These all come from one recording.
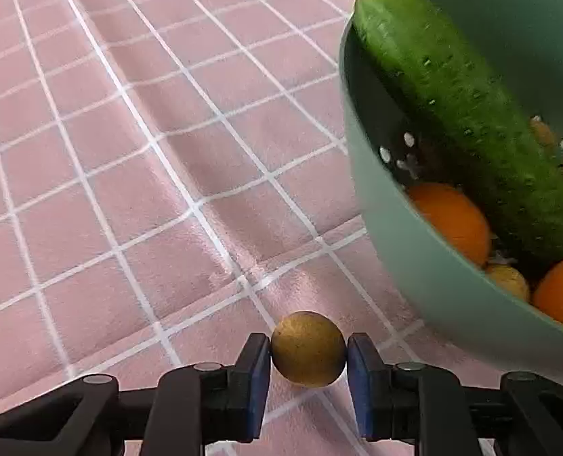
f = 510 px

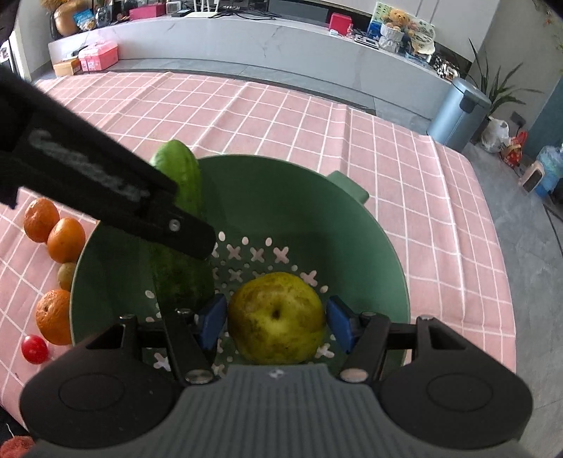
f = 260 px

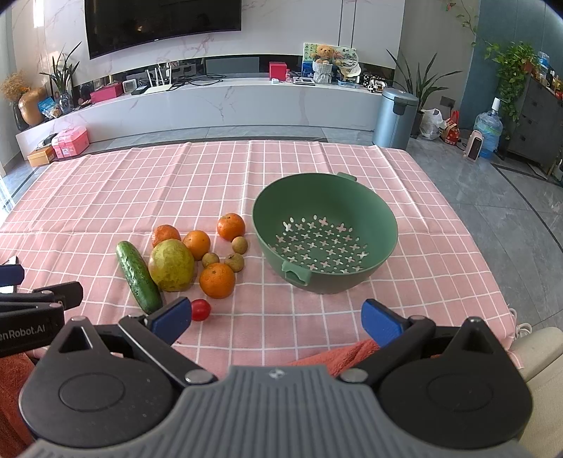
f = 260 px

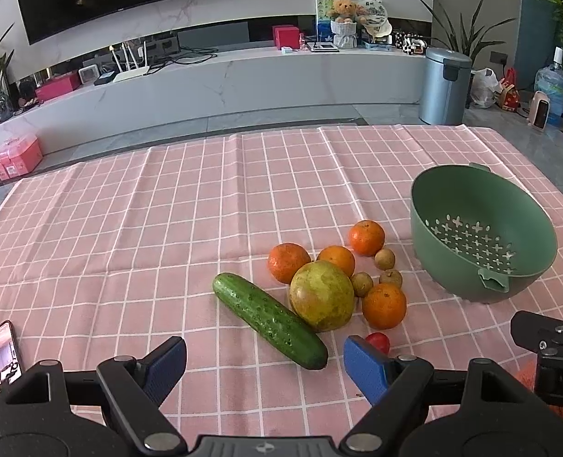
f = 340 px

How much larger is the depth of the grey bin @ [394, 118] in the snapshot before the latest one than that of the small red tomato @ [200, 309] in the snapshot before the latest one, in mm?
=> 1082 mm
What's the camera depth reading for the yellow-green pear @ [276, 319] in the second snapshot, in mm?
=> 122 mm
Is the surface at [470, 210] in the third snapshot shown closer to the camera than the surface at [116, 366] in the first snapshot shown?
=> no
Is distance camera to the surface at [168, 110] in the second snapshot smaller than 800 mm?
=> yes
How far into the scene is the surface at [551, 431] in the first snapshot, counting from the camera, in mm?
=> 69 mm
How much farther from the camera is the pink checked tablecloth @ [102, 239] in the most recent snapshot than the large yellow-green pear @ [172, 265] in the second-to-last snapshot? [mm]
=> 156 mm
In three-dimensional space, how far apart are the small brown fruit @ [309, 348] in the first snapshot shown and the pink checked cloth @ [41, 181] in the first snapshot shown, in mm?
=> 160 mm
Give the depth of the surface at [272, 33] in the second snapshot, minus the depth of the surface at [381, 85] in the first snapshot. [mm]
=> 1004 mm
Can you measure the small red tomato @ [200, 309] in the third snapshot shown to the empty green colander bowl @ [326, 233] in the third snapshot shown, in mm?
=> 236 mm
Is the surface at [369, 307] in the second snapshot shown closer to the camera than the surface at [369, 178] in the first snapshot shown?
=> no
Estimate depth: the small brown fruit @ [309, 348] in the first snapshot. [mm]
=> 144 mm
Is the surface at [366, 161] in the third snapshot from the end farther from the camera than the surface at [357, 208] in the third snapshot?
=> no
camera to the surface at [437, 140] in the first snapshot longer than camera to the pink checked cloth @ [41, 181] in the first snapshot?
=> no
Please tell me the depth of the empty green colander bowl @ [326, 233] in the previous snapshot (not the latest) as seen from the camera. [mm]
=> 431 mm
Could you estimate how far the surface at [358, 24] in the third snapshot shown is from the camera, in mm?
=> 1391 mm
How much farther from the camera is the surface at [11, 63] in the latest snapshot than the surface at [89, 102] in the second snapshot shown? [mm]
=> 1144 mm
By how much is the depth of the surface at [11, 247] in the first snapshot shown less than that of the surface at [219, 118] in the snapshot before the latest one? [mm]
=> 1480 mm
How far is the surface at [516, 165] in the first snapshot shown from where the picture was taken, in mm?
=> 165 mm
